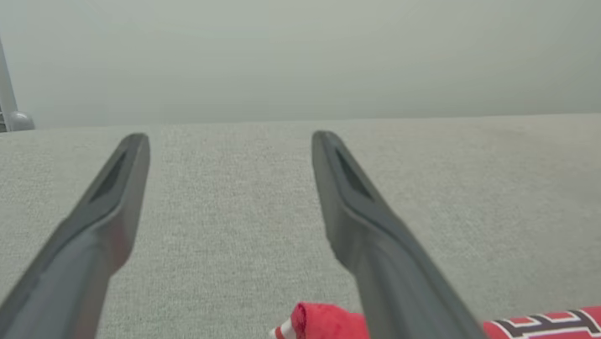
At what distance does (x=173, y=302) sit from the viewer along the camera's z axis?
0.849 ft

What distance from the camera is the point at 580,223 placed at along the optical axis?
38.5 centimetres

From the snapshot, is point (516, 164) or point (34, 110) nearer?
point (516, 164)

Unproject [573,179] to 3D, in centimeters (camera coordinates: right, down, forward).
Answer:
(25.6, 0.7, 44.4)

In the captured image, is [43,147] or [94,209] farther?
[43,147]

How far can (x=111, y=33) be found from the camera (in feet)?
1.800

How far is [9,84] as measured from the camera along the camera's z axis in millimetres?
562

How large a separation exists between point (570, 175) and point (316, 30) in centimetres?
35.2

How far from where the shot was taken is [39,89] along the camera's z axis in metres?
0.577

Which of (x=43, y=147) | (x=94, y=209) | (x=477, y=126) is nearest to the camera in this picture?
(x=94, y=209)

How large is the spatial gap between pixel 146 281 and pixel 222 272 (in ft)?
0.168

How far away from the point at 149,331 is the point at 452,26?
0.604m

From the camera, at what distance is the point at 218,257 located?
29.2cm

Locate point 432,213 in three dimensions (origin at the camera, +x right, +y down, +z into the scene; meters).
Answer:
(0.105, 0.034, 0.366)

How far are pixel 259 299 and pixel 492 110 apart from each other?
628 mm

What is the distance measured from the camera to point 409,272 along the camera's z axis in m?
0.078

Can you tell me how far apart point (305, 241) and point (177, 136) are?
185 mm

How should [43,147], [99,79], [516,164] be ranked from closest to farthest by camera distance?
[43,147], [516,164], [99,79]

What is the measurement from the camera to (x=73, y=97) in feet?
1.962

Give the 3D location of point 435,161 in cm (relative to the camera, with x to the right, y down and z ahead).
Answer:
(12.8, -0.9, 43.5)

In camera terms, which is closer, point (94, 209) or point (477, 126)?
point (94, 209)

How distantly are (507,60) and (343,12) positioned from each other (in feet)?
0.943

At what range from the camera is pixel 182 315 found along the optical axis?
0.253 meters
